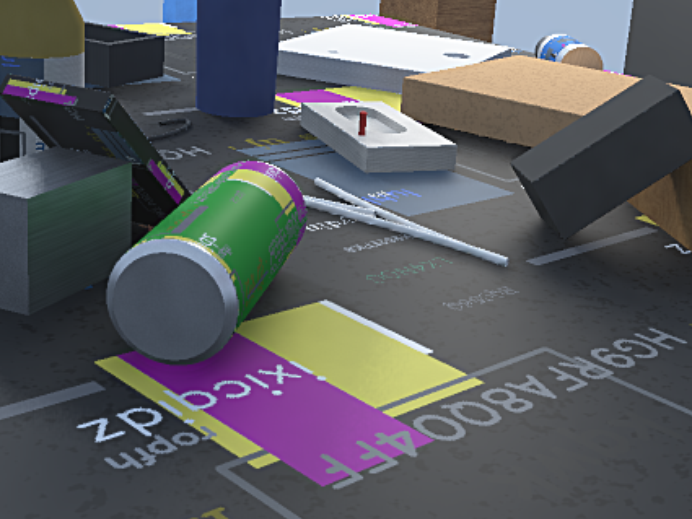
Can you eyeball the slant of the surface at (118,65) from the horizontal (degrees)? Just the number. 90
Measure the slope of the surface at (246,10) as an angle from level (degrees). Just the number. 89
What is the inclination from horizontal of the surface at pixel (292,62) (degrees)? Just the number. 90
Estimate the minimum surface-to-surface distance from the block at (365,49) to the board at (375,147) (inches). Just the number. 4.7
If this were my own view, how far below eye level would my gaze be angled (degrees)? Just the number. 20
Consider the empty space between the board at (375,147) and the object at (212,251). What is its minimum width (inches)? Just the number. 7.4
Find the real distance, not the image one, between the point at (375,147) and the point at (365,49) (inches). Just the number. 13.6
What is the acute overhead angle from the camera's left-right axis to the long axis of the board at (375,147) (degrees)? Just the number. 69
